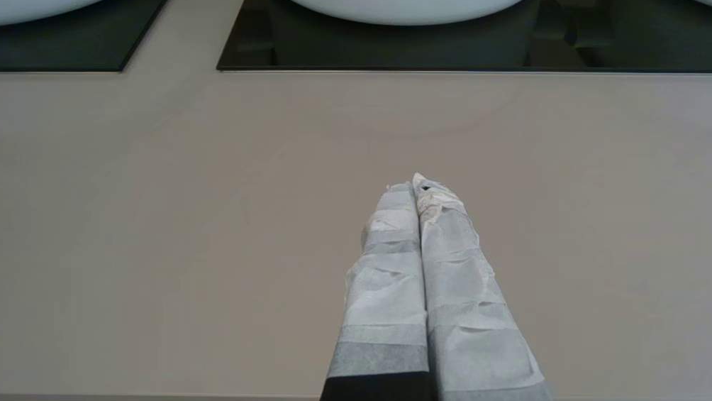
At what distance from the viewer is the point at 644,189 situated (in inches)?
10.63

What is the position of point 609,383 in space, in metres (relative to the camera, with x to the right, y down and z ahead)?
(0.117, 0.084, 0.200)

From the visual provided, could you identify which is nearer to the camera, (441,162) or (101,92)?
(441,162)

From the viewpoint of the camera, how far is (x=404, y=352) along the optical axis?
0.255ft

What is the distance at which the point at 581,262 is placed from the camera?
0.793ft

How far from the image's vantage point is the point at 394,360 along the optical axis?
0.251 ft

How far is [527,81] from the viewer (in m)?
0.342

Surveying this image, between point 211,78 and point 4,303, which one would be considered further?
point 211,78

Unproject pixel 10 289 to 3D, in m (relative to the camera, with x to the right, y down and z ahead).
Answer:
(-0.188, 0.049, 0.255)

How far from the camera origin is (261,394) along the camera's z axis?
0.209 meters

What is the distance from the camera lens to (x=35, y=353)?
0.754ft

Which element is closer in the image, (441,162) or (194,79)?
(441,162)

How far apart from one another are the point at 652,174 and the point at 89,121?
390 millimetres

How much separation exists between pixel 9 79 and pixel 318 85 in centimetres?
25.3

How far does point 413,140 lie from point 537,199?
9.0cm

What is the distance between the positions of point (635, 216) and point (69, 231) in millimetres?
336

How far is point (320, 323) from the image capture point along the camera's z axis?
22.9 cm

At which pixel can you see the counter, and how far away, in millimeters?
[136,245], 269 millimeters
